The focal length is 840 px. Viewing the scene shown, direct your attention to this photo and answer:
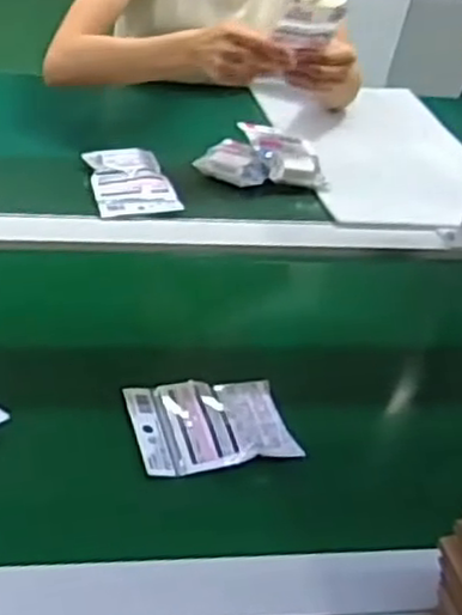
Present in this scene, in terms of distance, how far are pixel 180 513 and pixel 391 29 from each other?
8.044ft

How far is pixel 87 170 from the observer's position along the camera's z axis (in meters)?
1.006

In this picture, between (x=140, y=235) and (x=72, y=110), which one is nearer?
(x=140, y=235)

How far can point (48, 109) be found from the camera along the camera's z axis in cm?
129.6

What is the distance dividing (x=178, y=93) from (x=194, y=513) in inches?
30.57

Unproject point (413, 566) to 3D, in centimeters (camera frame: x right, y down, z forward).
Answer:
(12.2, 17.7, 61.2)

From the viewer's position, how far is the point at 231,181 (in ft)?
3.430

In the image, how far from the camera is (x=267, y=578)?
66.0 centimetres

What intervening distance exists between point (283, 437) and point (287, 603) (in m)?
0.133

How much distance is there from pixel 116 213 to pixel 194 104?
0.358 metres

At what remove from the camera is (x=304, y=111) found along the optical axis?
1244 mm

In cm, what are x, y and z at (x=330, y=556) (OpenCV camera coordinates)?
(7.2, 18.5, 65.7)

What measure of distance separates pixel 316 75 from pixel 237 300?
302 mm

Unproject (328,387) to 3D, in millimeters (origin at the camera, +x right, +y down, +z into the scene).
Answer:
(120, 100, 1107)

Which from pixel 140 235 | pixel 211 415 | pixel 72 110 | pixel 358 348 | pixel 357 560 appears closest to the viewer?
pixel 357 560

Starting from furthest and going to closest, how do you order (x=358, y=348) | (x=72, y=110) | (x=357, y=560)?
(x=72, y=110) > (x=358, y=348) > (x=357, y=560)

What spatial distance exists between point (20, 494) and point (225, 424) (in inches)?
7.04

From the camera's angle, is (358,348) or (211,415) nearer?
(211,415)

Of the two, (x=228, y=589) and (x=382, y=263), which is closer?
(x=228, y=589)

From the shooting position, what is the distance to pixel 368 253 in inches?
39.11

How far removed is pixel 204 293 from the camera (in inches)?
44.66

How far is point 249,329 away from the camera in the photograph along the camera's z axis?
113.0 centimetres

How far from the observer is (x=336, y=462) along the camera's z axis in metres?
1.127
